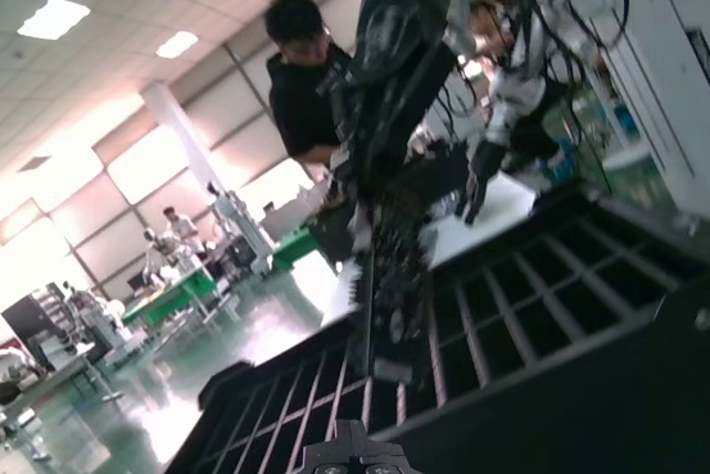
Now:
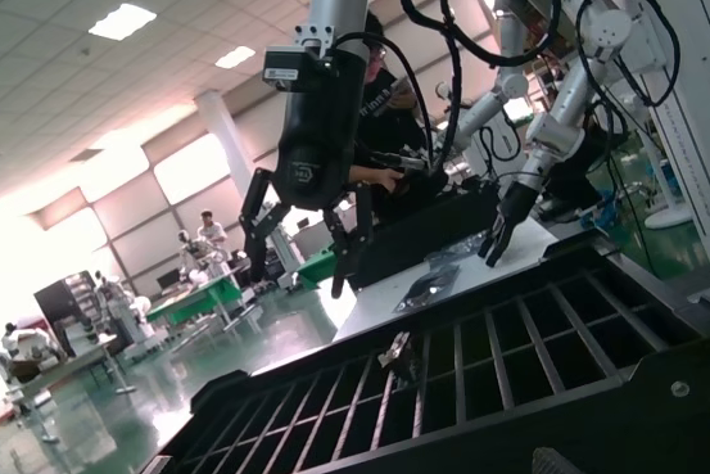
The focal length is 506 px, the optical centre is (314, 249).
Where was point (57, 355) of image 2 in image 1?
[35, 371]
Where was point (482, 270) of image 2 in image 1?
[461, 230]
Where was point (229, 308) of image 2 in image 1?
[205, 301]
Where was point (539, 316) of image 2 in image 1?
[540, 267]
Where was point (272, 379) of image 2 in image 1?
[277, 365]
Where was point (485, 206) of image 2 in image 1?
[455, 167]
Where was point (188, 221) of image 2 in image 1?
[151, 219]
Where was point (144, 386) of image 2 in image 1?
[130, 390]
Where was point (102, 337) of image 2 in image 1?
[80, 347]
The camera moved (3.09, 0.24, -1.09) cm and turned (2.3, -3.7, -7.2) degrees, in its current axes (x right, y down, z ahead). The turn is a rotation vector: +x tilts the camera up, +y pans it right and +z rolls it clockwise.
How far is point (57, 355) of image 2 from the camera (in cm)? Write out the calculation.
Match in image 1: (35, 371)
Lens distortion: small
With the camera's turn undone = (35, 371) rotated by (-2.3, 3.7, 7.2) degrees = (60, 355)
Shift in x = 60 - 57 = 3 px, too small to triangulate
Estimated depth ≈ 510.2 cm
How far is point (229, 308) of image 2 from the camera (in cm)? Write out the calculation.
Match in image 1: (205, 301)
Lens distortion: small
With the camera's turn undone = (205, 301) rotated by (-2.3, 3.7, 7.2) degrees = (231, 309)
Shift in x = 231 - 229 = 2 px, too small to triangulate
Estimated depth ≈ 642.7 cm
